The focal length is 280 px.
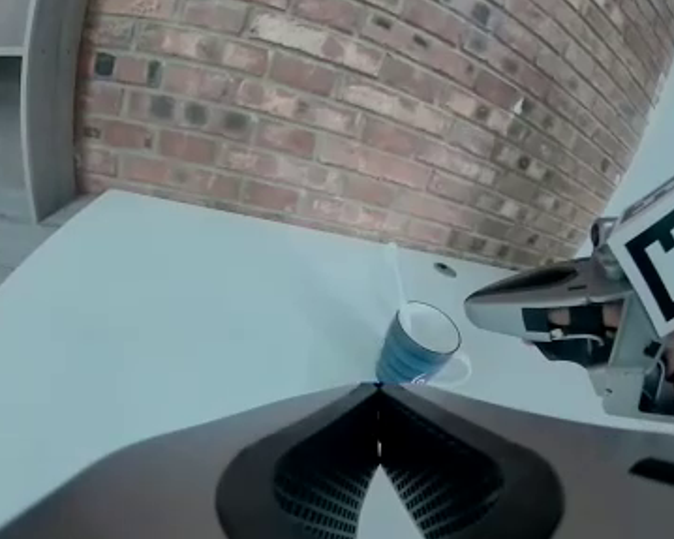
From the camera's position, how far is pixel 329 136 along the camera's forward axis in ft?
1.571

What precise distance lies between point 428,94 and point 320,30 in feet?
0.731

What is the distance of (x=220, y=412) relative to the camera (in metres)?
0.250

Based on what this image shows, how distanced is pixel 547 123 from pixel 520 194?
0.606 feet

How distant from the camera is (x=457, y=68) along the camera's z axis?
1.371ft

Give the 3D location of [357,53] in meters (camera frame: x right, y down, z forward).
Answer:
(0.025, -0.360, 0.397)

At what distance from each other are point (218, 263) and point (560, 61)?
0.783 metres

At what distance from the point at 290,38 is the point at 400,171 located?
1.035 feet

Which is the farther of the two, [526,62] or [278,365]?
[526,62]

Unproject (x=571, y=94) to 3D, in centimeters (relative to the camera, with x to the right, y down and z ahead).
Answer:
(52.9, -40.1, 44.7)

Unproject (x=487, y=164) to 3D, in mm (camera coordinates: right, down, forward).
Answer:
(327, -231, 542)

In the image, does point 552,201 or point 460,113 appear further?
point 552,201

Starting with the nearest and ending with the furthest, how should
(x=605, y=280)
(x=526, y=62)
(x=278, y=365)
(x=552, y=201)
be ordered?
(x=605, y=280)
(x=278, y=365)
(x=526, y=62)
(x=552, y=201)

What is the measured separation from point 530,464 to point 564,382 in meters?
0.540

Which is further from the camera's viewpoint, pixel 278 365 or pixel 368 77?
pixel 368 77

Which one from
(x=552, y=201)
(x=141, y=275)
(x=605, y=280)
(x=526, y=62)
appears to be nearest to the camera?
(x=605, y=280)

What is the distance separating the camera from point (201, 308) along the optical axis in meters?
0.341

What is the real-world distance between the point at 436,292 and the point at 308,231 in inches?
11.15

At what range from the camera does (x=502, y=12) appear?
1.149 feet

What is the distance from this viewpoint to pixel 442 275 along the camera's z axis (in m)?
0.595

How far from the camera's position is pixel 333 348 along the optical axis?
35.5cm

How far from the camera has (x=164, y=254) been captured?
0.393m

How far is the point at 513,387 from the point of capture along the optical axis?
372 mm
